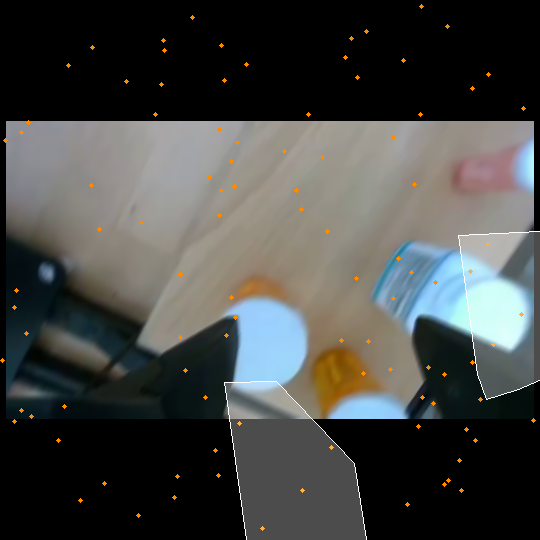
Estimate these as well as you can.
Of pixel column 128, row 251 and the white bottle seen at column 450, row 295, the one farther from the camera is pixel column 128, row 251.
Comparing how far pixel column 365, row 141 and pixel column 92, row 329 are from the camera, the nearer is pixel column 365, row 141.
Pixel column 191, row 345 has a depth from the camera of 8.2cm.
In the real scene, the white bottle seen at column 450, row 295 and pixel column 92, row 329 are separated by 22.7cm, point to point.
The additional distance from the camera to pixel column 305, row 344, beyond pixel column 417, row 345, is 5.3cm.
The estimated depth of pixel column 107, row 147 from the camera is 23.5cm.
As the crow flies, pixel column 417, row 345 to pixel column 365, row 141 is 14.8cm.
